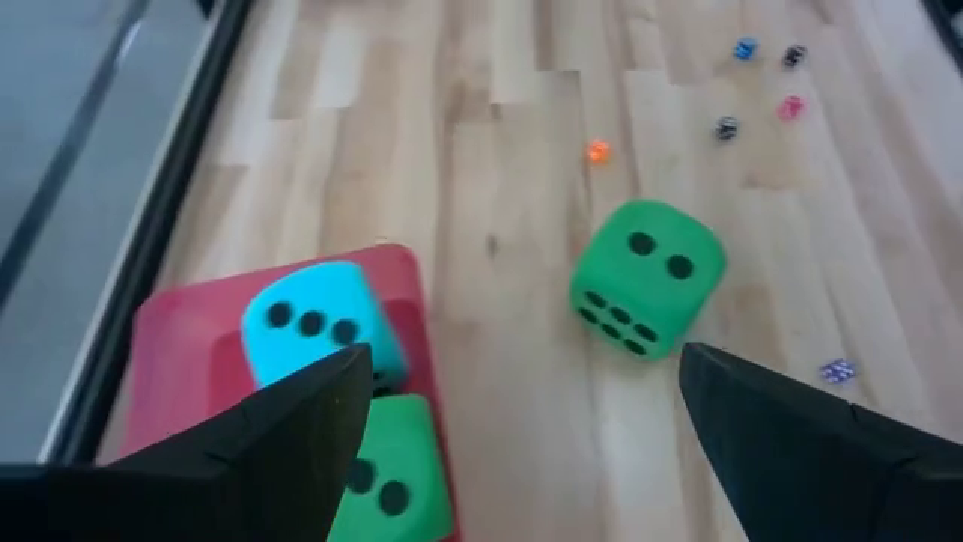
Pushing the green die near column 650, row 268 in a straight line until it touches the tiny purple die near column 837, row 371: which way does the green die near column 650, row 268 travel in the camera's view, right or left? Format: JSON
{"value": "right"}
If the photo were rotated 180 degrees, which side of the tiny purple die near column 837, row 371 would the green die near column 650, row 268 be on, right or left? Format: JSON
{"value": "right"}
